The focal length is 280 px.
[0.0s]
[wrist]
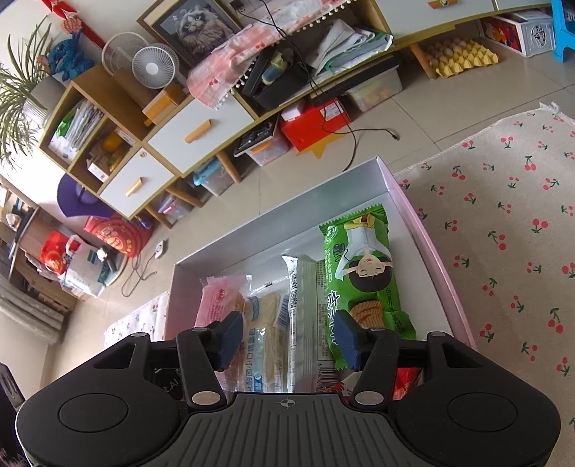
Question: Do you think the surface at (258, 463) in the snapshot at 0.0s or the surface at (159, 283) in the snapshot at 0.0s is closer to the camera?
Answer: The surface at (258, 463) in the snapshot at 0.0s.

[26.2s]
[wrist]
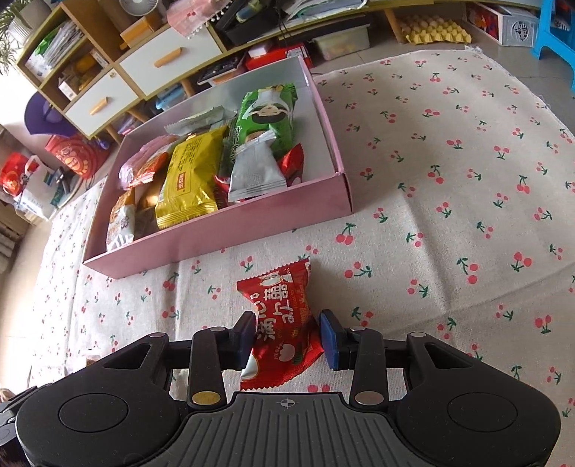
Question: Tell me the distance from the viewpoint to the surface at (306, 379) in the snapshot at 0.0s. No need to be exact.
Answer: About 17 cm.

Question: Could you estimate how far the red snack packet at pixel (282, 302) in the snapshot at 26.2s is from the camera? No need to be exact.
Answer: About 13 cm.

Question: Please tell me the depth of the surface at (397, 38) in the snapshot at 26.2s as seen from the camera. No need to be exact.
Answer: About 82 cm.

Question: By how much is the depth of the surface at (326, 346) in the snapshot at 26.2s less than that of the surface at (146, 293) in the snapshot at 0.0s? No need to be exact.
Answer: 100 cm.

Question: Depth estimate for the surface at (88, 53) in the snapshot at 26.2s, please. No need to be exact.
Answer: About 78 cm.

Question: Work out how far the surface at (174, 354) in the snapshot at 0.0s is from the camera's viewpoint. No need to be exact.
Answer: About 8 cm.

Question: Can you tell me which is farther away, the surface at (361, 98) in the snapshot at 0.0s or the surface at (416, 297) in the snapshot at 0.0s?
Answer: The surface at (361, 98) in the snapshot at 0.0s.

